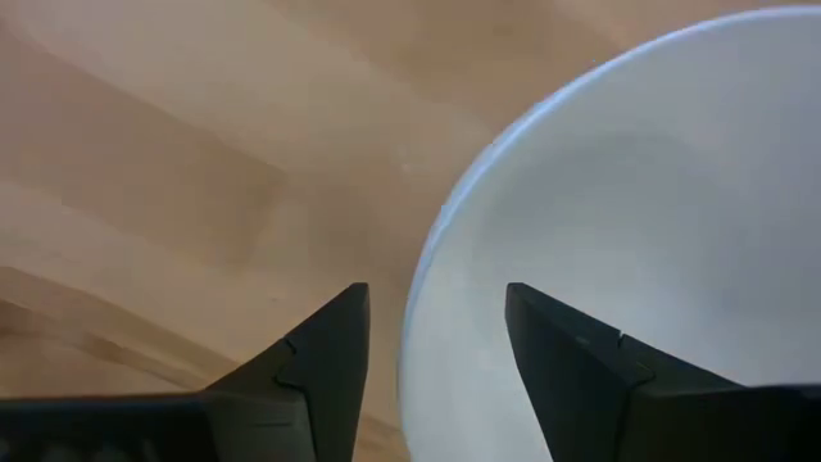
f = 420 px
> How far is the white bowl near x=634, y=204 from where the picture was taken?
Roughly 14.8 centimetres from the viewpoint.
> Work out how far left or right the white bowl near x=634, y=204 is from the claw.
7.0 centimetres right, more or less.
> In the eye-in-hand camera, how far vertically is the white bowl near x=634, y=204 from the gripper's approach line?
The white bowl near x=634, y=204 is 1.2 centimetres up.
